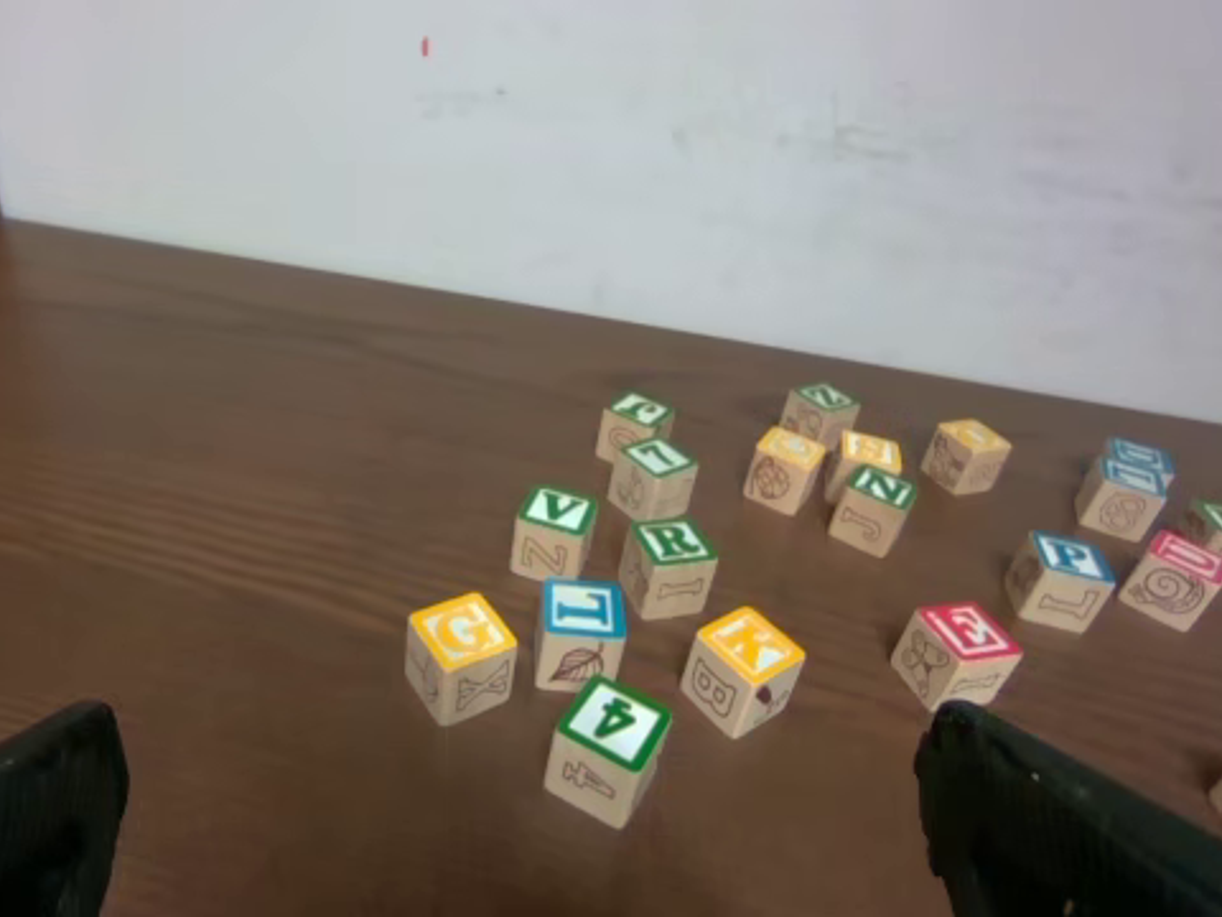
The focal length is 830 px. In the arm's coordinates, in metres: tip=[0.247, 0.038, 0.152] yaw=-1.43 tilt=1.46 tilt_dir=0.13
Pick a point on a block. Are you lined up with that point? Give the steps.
Block: at (614, 724)
Where the gripper would land if it went straight down: below the picture
Error right in the picture ≈ 0.049 m
Error up in the picture ≈ 0.120 m
Picture right, in the arm's axes = (cos(yaw), sin(yaw)) = (cos(-1.43), sin(-1.43)) = (0.140, -0.990)
Picture up, in the arm's axes = (-sin(yaw), cos(yaw)) = (0.990, 0.140)
Move = error right × picture right + error up × picture up = 0.049 × (0.140, -0.990) + 0.120 × (0.990, 0.140) = (0.126, -0.032) m
New position = tip + move = (0.247, 0.038) + (0.126, -0.032) = (0.373, 0.006) m
Distance to move = √(0.126² + (-0.032)²) = 0.130 m
Lined up (within 0.02 m)? 0.130 ≥ 0.02, so no
